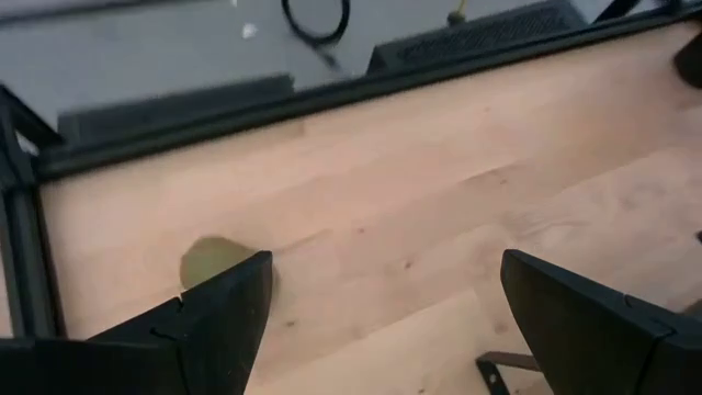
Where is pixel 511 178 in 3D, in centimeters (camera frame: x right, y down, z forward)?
(16.3, -2.3, 36.5)

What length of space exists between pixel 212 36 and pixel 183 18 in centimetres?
13.6

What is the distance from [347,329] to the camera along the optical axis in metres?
0.285

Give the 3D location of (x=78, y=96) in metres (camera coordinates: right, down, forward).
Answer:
(-0.926, -0.352, 1.179)

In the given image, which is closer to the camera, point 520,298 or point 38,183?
point 520,298

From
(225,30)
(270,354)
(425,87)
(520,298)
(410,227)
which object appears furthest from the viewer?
(225,30)

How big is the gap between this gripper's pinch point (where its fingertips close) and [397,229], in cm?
21.5

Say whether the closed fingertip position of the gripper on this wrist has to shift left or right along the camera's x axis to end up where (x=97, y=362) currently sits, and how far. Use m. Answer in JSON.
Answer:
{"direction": "left", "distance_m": 0.042}

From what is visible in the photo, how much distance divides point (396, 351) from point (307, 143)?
199 millimetres

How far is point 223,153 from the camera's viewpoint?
0.315m

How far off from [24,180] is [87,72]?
124.5 cm

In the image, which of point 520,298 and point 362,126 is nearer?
point 520,298

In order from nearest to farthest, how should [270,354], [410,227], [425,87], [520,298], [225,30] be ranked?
1. [520,298]
2. [270,354]
3. [410,227]
4. [425,87]
5. [225,30]

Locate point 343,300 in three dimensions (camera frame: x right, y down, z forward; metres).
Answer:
(-0.008, 0.082, 0.293)

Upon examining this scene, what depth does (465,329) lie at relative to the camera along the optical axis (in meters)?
0.303

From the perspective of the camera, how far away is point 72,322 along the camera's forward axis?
0.250 metres

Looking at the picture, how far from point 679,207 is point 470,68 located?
0.283 metres

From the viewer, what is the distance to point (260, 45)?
54.41 inches

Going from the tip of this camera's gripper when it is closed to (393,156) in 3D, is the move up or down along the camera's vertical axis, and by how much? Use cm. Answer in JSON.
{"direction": "up", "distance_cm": 6.3}

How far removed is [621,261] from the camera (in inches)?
14.00

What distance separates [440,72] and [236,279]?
35.7 centimetres

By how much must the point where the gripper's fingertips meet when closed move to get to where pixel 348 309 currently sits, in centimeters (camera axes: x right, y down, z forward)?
(-1.5, 7.0, 18.1)

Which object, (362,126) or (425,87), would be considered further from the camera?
(425,87)

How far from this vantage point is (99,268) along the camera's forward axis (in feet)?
0.870

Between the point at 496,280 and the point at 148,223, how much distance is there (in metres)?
0.303

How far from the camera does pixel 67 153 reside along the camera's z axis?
0.903 ft

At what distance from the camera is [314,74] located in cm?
137.6
